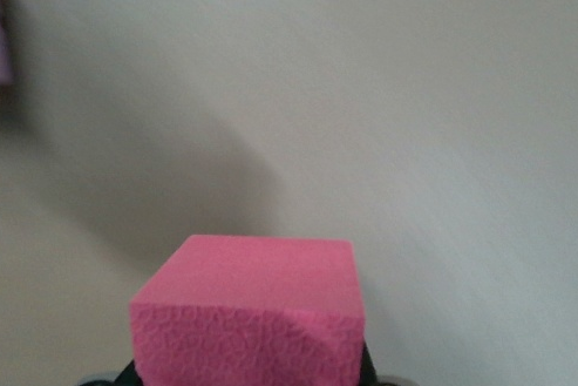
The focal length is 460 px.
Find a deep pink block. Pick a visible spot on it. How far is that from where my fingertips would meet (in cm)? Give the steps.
Where the fingertips would meet: at (258, 364), depth ≈ 16.4 cm
Deep pink block: at (249, 323), depth ≈ 11.2 cm
Ahead = object depth - fingertip depth = 11.2 - 16.4 = -5.2 cm
Right of the fingertips ≈ 0.1 cm
Down from the fingertips ≈ -3.0 cm
Distance = √(ahead² + right² + down²) = √((-5.2)² + 0.1² + (-3.0)²) = 6.0 cm
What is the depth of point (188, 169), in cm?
22.4
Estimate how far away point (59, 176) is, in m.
0.223
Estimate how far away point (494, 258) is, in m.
0.236
